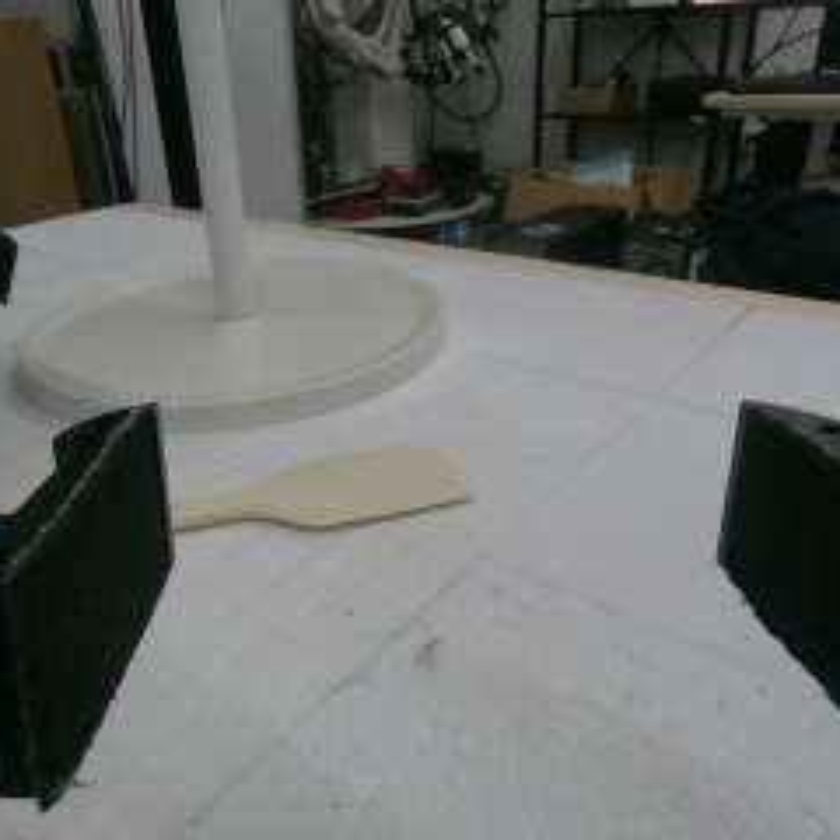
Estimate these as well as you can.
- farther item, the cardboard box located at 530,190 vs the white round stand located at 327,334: The cardboard box
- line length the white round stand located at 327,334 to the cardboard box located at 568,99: 122.0 inches
